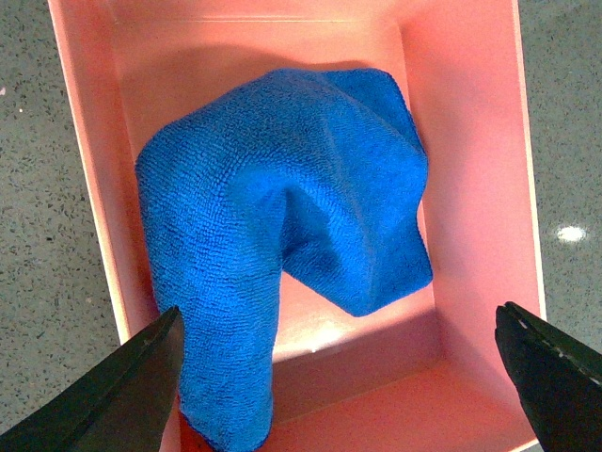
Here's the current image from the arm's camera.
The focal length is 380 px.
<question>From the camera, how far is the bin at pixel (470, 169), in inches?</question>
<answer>9.9 in</answer>
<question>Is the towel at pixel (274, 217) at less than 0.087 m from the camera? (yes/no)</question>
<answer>no</answer>
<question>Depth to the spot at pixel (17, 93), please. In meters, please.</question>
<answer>0.224 m</answer>
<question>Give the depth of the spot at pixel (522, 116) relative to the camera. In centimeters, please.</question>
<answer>21.0 cm</answer>
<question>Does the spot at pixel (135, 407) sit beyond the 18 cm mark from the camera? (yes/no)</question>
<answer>no</answer>
